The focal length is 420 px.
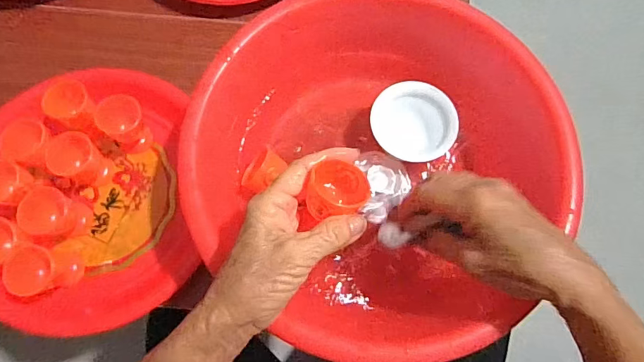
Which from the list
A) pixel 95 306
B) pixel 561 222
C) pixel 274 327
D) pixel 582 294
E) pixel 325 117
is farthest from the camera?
pixel 325 117

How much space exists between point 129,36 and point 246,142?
8.30 inches

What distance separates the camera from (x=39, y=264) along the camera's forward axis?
1.249 ft

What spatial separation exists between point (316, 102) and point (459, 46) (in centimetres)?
15.2

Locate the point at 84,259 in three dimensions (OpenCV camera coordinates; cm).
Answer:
(-23.4, 7.7, 41.1)

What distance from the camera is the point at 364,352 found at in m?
0.298

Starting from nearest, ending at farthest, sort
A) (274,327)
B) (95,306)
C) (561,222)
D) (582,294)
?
1. (582,294)
2. (274,327)
3. (561,222)
4. (95,306)

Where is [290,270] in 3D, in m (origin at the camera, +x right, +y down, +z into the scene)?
(-0.019, 0.054, 0.256)

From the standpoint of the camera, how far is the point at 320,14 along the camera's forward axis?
0.403 meters

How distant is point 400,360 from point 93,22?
18.87 inches

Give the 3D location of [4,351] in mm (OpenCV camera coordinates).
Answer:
(-701, 374, 923)

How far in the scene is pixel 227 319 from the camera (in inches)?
9.91

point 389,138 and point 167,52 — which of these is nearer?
point 389,138

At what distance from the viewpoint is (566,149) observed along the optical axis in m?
0.350

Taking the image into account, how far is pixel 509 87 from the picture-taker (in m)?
0.384

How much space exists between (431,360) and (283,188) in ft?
0.527

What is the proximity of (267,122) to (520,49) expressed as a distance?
9.56 inches

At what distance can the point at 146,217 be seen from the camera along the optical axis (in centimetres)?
42.1

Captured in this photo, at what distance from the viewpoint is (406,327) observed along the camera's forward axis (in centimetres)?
35.2

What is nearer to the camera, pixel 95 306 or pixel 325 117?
pixel 95 306

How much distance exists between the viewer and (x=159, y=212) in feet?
1.388

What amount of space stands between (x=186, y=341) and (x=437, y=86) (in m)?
0.330

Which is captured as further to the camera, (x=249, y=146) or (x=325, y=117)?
(x=325, y=117)
